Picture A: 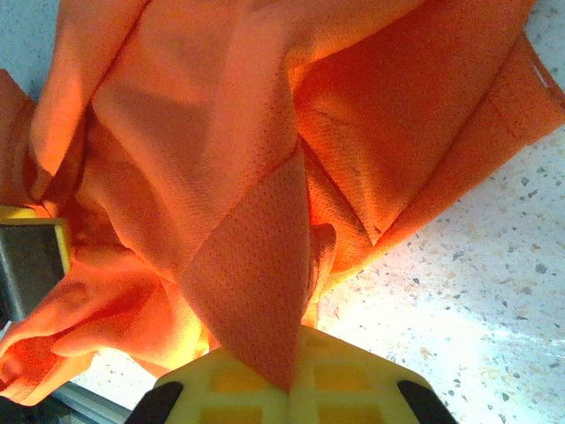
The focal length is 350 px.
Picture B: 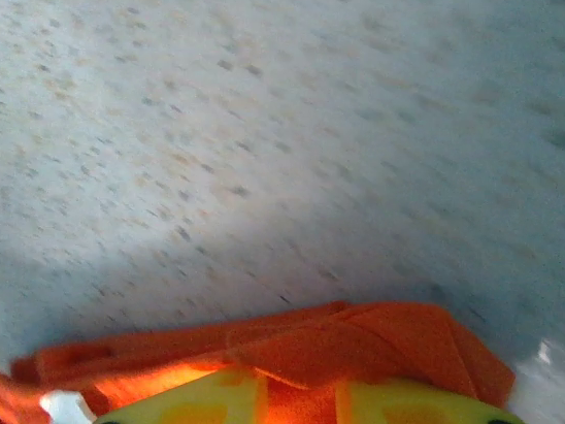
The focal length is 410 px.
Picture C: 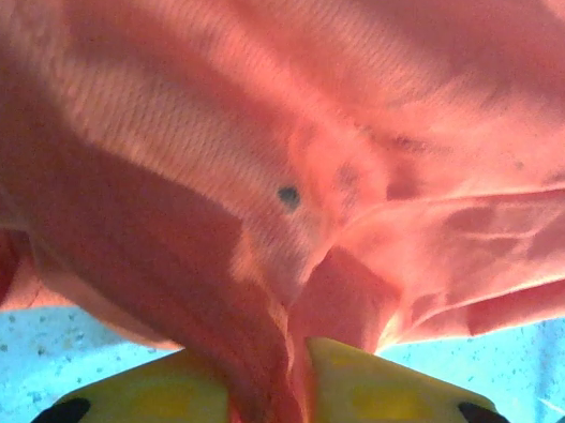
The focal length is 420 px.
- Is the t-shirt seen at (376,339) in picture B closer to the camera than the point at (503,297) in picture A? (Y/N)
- Y
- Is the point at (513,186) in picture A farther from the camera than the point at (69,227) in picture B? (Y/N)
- N
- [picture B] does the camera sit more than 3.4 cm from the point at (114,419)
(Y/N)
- Y
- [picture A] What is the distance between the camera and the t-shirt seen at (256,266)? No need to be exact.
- 8 cm
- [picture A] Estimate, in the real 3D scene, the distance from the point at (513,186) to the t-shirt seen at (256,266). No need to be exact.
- 11 cm
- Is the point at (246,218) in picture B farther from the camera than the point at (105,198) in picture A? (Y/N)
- N
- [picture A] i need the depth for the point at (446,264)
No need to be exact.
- 15 cm
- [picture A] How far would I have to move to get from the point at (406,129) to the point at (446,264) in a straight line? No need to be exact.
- 6 cm
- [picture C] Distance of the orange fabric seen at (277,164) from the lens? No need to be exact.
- 10 cm
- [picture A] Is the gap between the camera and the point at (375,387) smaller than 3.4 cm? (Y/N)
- N
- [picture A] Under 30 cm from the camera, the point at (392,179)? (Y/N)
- Y
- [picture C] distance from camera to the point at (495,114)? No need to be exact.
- 12 cm
